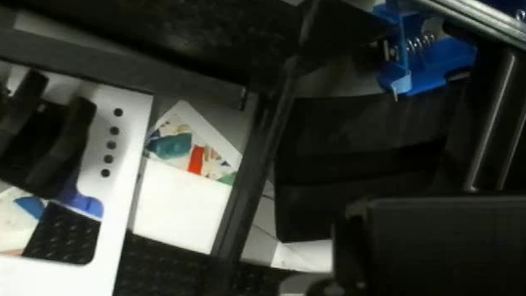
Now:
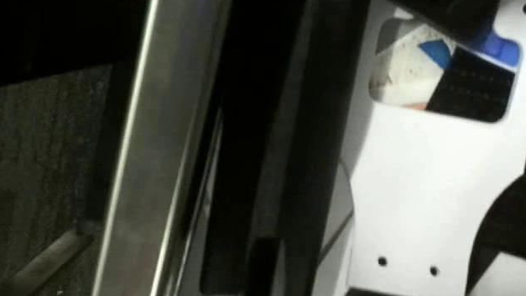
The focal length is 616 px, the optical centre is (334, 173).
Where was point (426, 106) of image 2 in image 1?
[22, 252]
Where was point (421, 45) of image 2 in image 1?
[17, 201]
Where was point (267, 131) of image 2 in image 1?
out of view
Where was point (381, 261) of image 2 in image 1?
out of view
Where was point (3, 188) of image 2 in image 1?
out of view
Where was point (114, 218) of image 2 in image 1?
out of view
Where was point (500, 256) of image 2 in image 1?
out of view
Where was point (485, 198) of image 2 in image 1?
out of view
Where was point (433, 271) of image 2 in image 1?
out of view
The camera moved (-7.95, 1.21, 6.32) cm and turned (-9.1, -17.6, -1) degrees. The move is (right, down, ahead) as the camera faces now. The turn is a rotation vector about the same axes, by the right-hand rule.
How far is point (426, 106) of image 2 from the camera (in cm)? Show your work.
In image 1: (22, 252)
Lens distortion: small
With the camera's turn undone = (22, 252) rotated by (9.1, 17.6, 1) degrees = (235, 147)
Parallax in x = 235 − 426 = -191 px
Pixels from centre = 235 − 334 = -99 px
Depth = (focal length × move right − pixels from centre × move ahead) / parallax = (616 × (-7.95) − (-99) × 6.32) / (-191) = (-4897.2 − (-625.68)) / (-191) = -4271.52 / (-191) = 22.4 cm
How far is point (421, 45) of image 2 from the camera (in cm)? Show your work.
In image 1: (17, 201)
Lens distortion: small
With the camera's turn undone = (17, 201) rotated by (9.1, 17.6, 1) degrees = (229, 101)
Parallax in x = 229 − 421 = -192 px
Pixels from centre = 229 − 334 = -105 px
Depth = (focal length × move right − pixels from centre × move ahead) / parallax = (616 × (-7.95) − (-105) × 6.32) / (-192) = (-4897.2 − (-663.6)) / (-192) = -4233.6 / (-192) = 22.1 cm
